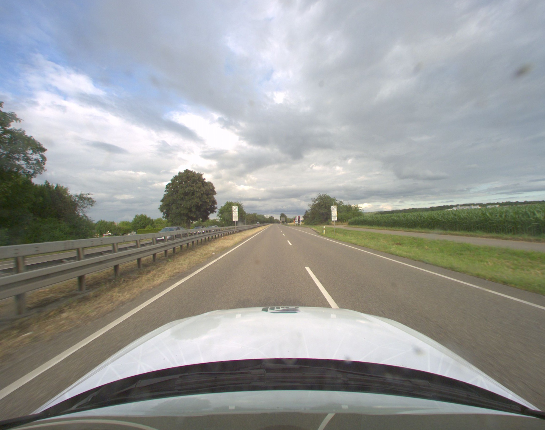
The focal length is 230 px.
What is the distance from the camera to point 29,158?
16.9 m

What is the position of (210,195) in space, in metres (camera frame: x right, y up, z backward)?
(-13.73, 4.30, -50.38)

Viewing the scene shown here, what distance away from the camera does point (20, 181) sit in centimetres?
1538

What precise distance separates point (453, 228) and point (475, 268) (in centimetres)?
1436

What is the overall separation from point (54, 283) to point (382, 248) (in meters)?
12.8

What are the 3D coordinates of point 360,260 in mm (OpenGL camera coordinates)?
(3468, -1760, -8795)

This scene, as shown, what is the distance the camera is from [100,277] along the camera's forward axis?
21.5ft

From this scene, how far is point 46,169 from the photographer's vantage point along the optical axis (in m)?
18.2

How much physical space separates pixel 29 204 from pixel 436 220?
3254 centimetres

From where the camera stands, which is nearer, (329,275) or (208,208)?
(329,275)

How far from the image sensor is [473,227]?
54.3 ft

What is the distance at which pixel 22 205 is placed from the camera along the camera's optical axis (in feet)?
54.7

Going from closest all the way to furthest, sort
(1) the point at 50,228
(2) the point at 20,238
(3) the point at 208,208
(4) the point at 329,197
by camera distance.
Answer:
1. (2) the point at 20,238
2. (1) the point at 50,228
3. (3) the point at 208,208
4. (4) the point at 329,197

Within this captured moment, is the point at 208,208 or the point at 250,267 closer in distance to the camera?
the point at 250,267

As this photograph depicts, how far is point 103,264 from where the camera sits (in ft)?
17.7

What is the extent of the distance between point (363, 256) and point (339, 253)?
44.6 inches

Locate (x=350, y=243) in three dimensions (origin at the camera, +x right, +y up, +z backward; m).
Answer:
(5.47, -1.97, -15.64)

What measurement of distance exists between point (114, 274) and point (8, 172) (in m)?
17.0

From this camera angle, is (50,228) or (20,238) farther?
(50,228)

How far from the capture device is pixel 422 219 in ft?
72.9

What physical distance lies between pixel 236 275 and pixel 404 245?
490 inches

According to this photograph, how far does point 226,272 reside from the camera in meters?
7.08

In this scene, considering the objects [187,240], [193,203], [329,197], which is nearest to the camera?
[187,240]
